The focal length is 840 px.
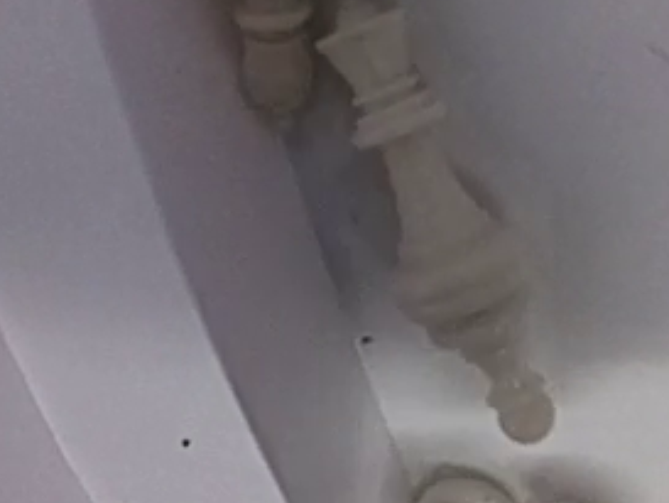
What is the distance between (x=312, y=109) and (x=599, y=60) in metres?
0.040

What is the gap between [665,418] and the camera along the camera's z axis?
119mm

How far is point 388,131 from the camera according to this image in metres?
0.102

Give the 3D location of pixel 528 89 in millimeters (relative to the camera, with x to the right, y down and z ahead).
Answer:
(25, -21, 104)

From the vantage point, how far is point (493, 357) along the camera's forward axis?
115 millimetres

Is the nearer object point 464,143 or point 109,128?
point 464,143

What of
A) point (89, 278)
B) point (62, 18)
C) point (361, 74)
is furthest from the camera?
point (89, 278)

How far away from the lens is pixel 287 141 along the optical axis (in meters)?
0.118

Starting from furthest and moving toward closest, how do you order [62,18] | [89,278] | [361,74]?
[89,278] → [62,18] → [361,74]

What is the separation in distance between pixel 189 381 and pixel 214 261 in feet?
0.154

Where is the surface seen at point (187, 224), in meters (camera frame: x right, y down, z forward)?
(-0.019, -0.003, 0.106)

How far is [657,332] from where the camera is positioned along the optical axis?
0.113 meters

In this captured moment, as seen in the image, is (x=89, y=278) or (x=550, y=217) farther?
(x=89, y=278)

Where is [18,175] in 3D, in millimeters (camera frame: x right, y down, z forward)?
(-57, -12, 143)

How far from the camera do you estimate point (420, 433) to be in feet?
0.447

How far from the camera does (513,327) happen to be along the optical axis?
0.113m

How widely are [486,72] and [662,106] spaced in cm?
2.3

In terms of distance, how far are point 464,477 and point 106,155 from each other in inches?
3.13

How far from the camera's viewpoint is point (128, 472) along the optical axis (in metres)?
0.168

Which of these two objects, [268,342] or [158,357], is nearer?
[268,342]

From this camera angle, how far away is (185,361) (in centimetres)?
14.7
